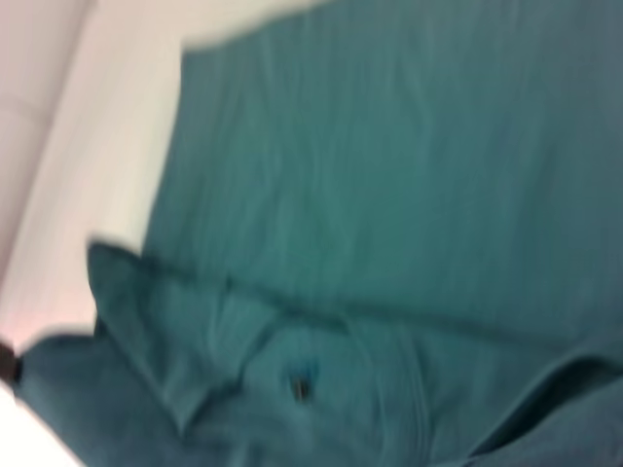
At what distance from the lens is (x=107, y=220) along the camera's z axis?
0.678m

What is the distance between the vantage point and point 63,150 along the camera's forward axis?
824 mm

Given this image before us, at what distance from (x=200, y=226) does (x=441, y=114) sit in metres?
0.254

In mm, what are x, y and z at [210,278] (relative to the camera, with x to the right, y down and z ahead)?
(-92, 36, 508)

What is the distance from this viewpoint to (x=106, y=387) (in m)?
0.461

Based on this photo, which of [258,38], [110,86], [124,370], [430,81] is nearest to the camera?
[430,81]

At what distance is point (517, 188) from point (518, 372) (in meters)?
0.102

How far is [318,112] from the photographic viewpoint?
46.8 cm

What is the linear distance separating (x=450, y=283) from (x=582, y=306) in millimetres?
76

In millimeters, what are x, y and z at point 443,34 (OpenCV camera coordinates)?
(85, -137, 401)

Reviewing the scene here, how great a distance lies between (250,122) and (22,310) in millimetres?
455

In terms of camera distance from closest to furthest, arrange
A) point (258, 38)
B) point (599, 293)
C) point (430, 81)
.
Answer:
point (599, 293)
point (430, 81)
point (258, 38)

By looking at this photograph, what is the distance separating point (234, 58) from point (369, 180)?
0.232m

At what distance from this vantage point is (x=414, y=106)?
402 millimetres

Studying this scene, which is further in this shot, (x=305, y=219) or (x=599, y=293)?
(x=305, y=219)

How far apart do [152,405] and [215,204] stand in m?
0.180

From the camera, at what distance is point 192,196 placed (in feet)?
1.844

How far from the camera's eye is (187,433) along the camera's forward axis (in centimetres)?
42.7

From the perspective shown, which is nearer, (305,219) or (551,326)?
(551,326)

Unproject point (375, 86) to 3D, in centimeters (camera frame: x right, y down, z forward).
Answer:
(4.2, -11.0, 43.3)

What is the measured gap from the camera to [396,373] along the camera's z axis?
0.349 metres

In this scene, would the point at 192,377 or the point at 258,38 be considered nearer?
the point at 192,377

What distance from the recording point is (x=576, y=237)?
0.304 metres
